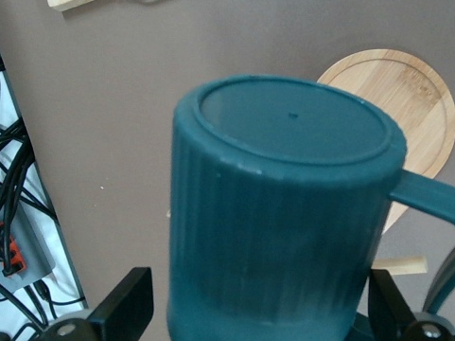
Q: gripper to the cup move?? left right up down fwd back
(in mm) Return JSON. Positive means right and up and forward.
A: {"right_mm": 12, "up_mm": 61, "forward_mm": -61}
